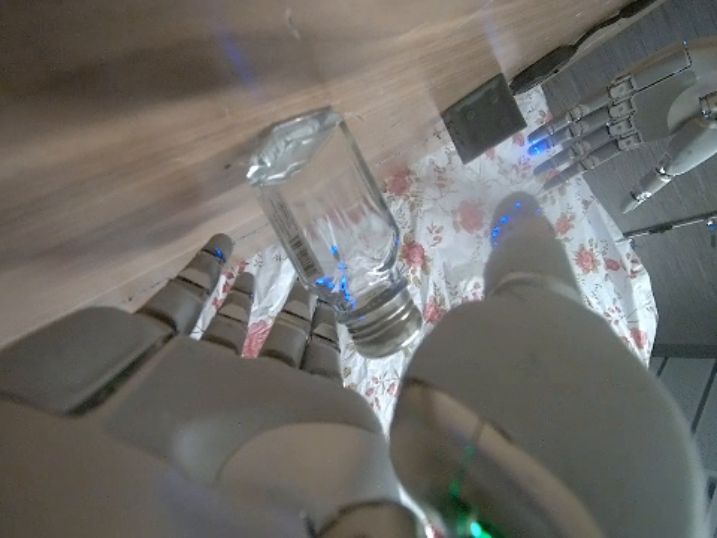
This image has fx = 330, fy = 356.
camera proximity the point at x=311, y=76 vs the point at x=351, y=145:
the point at x=311, y=76
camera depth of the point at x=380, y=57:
0.13 m
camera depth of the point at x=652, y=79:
0.43 m
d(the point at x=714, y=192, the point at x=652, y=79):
1.76 m
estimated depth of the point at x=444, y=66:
0.20 m
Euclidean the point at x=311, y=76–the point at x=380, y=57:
0.04 m
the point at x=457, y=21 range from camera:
0.15 m
